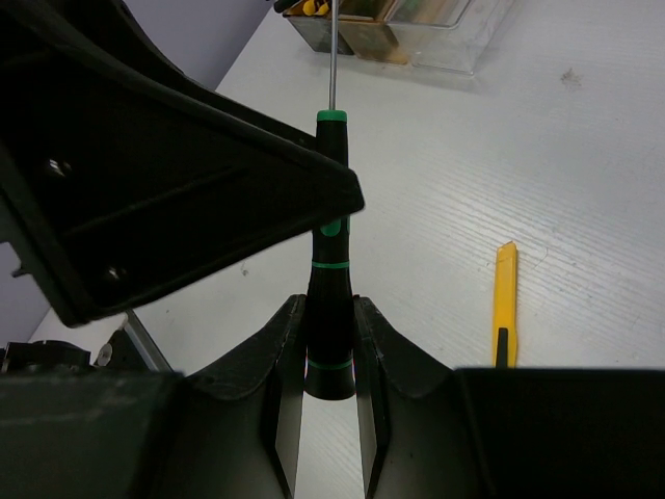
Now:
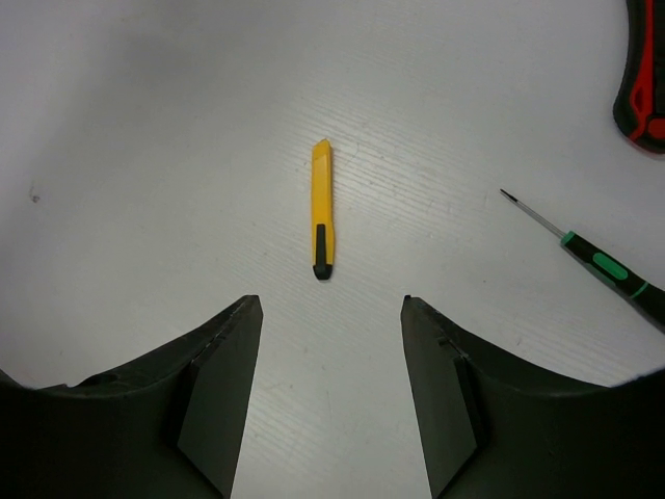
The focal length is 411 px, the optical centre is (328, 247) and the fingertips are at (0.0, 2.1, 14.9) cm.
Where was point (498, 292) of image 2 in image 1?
out of view
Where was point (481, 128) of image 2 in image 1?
out of view
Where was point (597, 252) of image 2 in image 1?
out of view
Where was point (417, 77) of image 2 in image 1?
[618, 182]
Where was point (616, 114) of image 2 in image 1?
out of view
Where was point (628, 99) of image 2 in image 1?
out of view
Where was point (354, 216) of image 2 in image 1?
[541, 324]
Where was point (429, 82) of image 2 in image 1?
[634, 188]
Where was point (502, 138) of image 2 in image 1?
out of view
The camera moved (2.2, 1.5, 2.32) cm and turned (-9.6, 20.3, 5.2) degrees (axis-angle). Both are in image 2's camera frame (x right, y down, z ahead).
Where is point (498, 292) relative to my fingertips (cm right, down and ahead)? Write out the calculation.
Match in image 1: out of view, so can't triangulate
Depth by eye ≈ 26.1 cm
Right of the camera = (x - centre x) · depth / focal length = (498 - 328) · 26.1 / 411 = 10.8 cm
Down from the camera = (y - centre y) · depth / focal length = (292 - 247) · 26.1 / 411 = 2.9 cm
From the fingertips = (right, down, depth) - fingertips = (10.8, 2.9, 26.1) - (0.0, 2.1, 14.9) = (10.8, 0.8, 11.2) cm
Would closing now pinch that exact spot? no
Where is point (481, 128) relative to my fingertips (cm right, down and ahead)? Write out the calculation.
Match in image 1: out of view, so can't triangulate
Depth by eye ≈ 28.2 cm
Right of the camera ≈ 10.6 cm
Down from the camera ≈ -8.3 cm
From the fingertips = (right, down, depth) - fingertips = (10.6, -8.3, 28.2) - (0.0, 2.1, 14.9) = (10.6, -10.4, 13.3) cm
Would closing now pinch that exact spot? no
